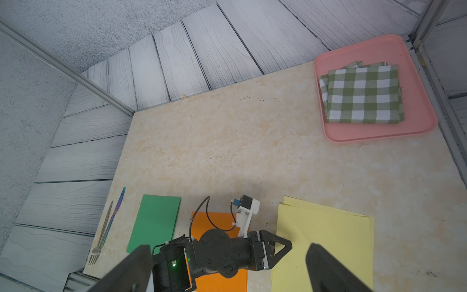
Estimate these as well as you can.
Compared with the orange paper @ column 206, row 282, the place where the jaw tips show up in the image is higher.
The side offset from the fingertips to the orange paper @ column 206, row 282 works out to 6.5 cm to the left.
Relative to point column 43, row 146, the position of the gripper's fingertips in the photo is lower.
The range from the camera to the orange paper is 43.5 cm.
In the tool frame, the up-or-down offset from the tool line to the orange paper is 39.1 cm down.
